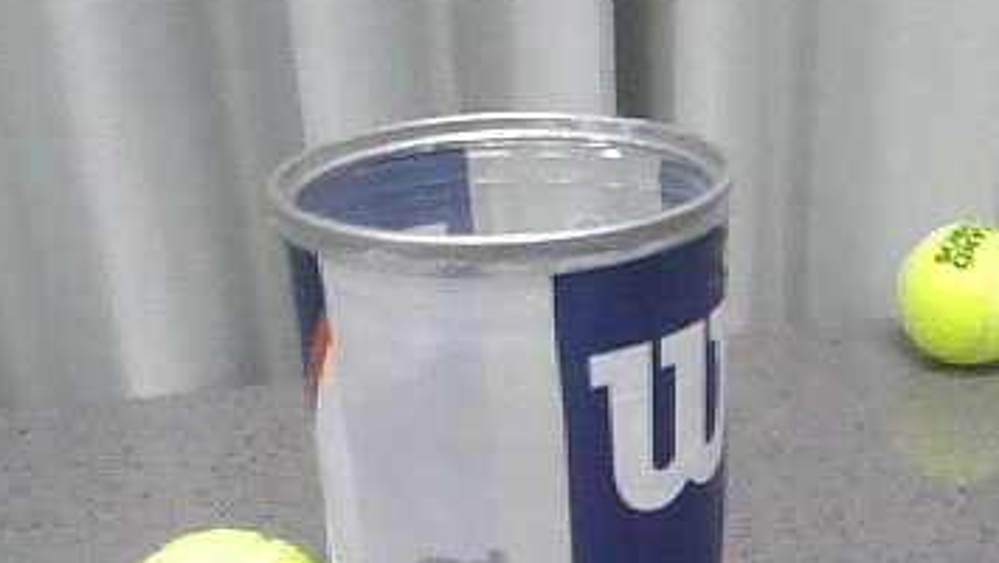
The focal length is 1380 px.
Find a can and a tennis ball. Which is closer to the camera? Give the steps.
Can: pixel (507, 277), depth ≈ 19.9 cm
Tennis ball: pixel (969, 282), depth ≈ 63.1 cm
Compare the depths: 19.9 < 63.1
Closer to the camera: can
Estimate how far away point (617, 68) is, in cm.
66.2
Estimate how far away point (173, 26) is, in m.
0.606
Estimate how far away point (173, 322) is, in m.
0.651
